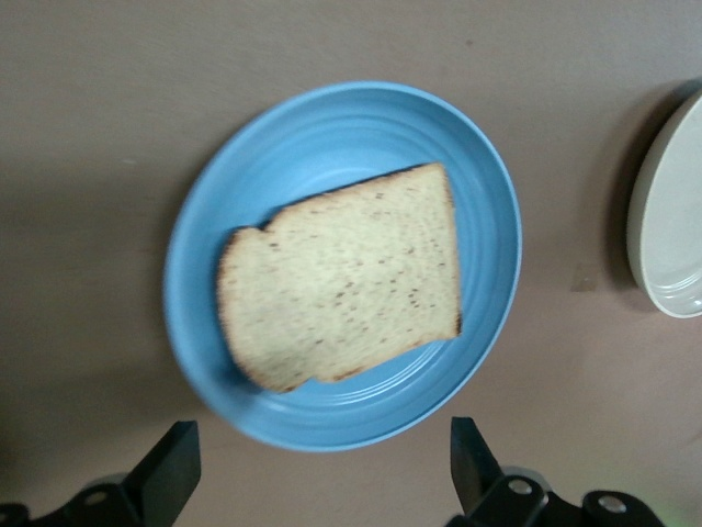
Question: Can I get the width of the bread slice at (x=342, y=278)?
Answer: The estimated width of the bread slice at (x=342, y=278) is 13.9 centimetres.

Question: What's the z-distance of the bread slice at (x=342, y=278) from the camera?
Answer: The distance from the camera to the bread slice at (x=342, y=278) comes out to 22.5 centimetres.

